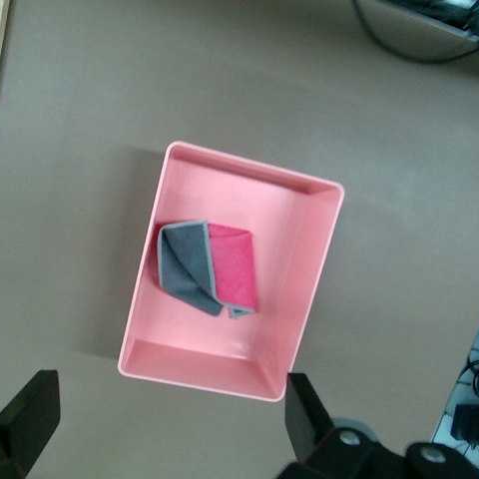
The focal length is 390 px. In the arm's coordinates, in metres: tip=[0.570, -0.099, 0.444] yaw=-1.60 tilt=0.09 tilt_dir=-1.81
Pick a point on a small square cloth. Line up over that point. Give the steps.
Small square cloth: pixel (210, 267)
Going straight down, the gripper lands at: (167, 243)
Offset right in the image ≈ 0.063 m
Offset up in the image ≈ -0.038 m
Image right, in the arm's axes = (cos(yaw), sin(yaw)) = (cos(-1.60), sin(-1.60)) = (-0.029, -1.000)
Image up, in the arm's axes = (-sin(yaw), cos(yaw)) = (1.000, -0.029)
Move = offset right * image right + offset up * image up = 0.063 * (-0.029, -1.000) + (-0.038) * (1.000, -0.029) = (-0.040, -0.062) m
New position = tip + move = (0.570, -0.099) + (-0.040, -0.062) = (0.530, -0.161) m
Distance to move = sqrt((-0.040)^2 + (-0.062)^2) = 0.074 m
Lined up before the move (within 0.02 m)? 0.074 >= 0.02, so no
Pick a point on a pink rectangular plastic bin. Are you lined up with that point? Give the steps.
Pink rectangular plastic bin: pixel (313, 259)
Going straight down, the gripper lands at: (167, 243)
Offset right in the image ≈ 0.209 m
Offset up in the image ≈ -0.023 m
Image right, in the arm's axes = (cos(yaw), sin(yaw)) = (cos(-1.60), sin(-1.60)) = (-0.029, -1.000)
Image up, in the arm's axes = (-sin(yaw), cos(yaw)) = (1.000, -0.029)
Move = offset right * image right + offset up * image up = 0.209 * (-0.029, -1.000) + (-0.023) * (1.000, -0.029) = (-0.029, -0.208) m
New position = tip + move = (0.570, -0.099) + (-0.029, -0.208) = (0.541, -0.307) m
Distance to move = sqrt((-0.029)^2 + (-0.208)^2) = 0.210 m
Lined up (within 0.02 m)? 0.210 >= 0.02, so no
